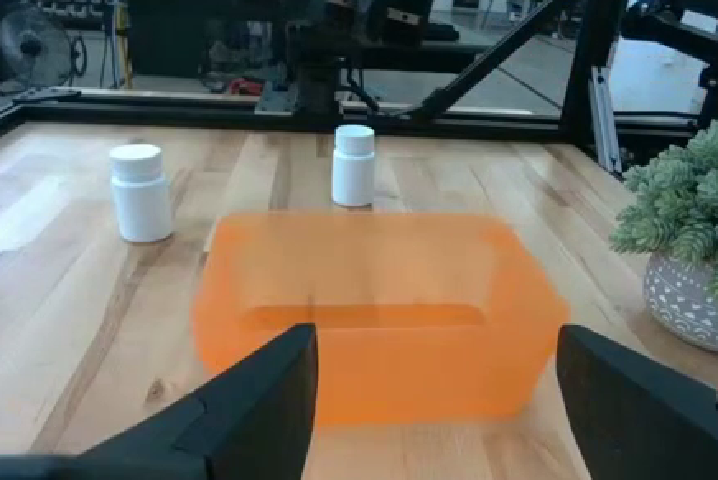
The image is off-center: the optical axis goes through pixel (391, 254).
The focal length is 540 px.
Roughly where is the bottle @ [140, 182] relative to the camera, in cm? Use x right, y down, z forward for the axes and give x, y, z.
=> (-19.4, -5.6, 41.0)
